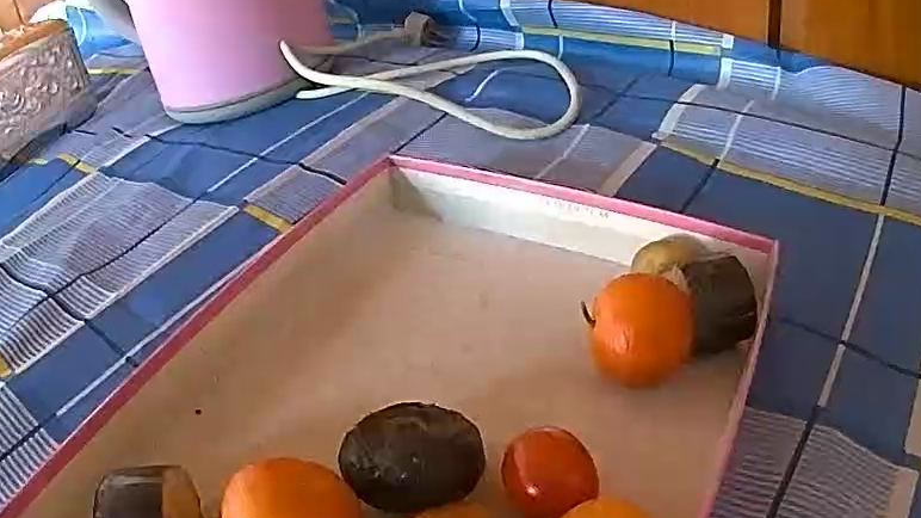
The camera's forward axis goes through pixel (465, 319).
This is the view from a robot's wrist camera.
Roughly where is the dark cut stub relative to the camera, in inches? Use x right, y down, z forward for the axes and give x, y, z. -3.5, 1.9, 7.7
